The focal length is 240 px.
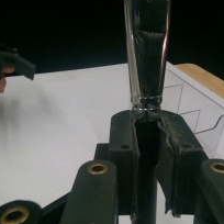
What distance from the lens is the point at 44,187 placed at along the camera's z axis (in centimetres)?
29.3

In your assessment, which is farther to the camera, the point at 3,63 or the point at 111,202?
the point at 3,63

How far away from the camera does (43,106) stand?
1.473 feet

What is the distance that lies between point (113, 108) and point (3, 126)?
0.618ft

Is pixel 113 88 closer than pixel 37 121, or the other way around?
pixel 37 121

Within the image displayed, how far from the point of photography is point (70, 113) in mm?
429

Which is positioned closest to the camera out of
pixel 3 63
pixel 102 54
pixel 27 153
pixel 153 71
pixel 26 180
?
pixel 153 71

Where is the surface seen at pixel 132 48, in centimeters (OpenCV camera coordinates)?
(0.7, -2.2, 8.3)

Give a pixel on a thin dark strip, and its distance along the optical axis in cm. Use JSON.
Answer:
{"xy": [145, 44], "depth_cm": 8.1}

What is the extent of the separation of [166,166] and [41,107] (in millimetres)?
395

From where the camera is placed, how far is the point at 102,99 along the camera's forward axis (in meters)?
0.474

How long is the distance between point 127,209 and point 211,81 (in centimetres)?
58.1

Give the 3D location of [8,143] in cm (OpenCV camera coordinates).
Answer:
(-15.3, 4.7, 36.1)

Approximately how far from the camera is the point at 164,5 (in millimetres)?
77

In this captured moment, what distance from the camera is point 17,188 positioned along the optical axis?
0.291 meters

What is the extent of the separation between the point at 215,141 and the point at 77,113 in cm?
24.7

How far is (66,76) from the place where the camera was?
1.843 feet

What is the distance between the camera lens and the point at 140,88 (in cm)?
8.7
